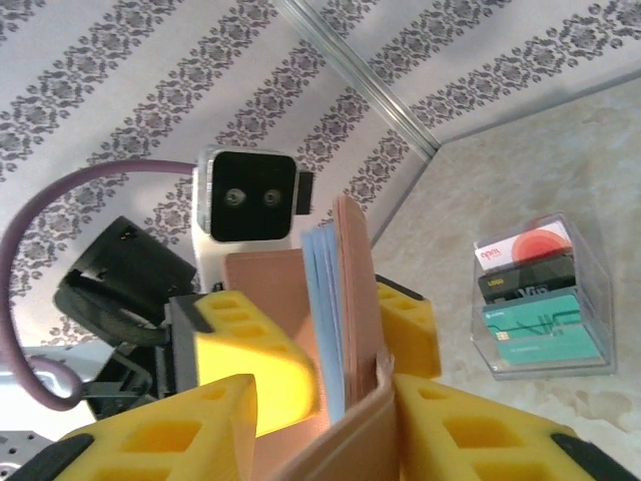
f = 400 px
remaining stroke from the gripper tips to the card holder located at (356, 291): 1.8 cm
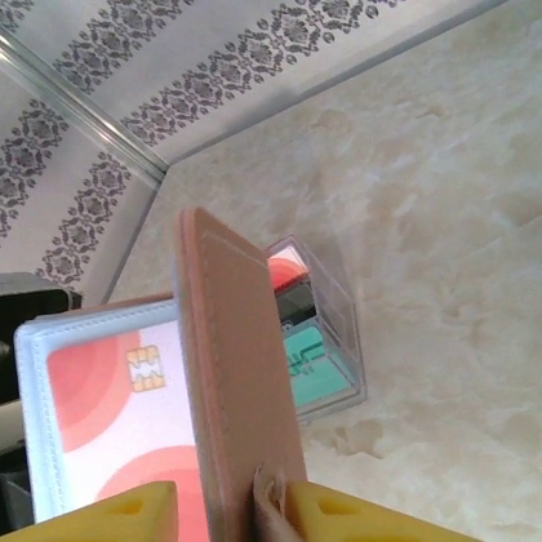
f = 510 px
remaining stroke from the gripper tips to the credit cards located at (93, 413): 4.3 cm
